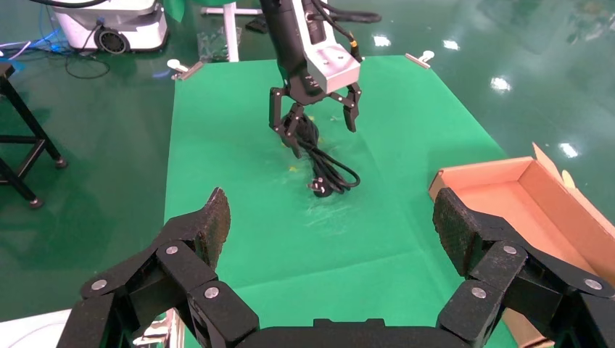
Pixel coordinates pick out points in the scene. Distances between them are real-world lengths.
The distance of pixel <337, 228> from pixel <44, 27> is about 104 inches.
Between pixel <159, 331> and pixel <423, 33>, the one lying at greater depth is pixel <423, 33>.
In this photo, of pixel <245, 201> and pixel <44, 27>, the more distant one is pixel <44, 27>.
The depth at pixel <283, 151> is 21 inches.
